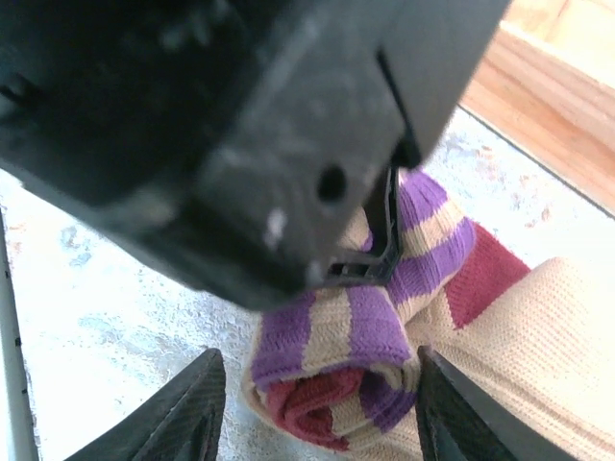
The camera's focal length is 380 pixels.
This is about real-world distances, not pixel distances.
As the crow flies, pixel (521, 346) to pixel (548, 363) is 0.009 m.
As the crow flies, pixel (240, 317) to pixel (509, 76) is 0.183 m.
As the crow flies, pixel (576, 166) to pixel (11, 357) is 0.251 m.
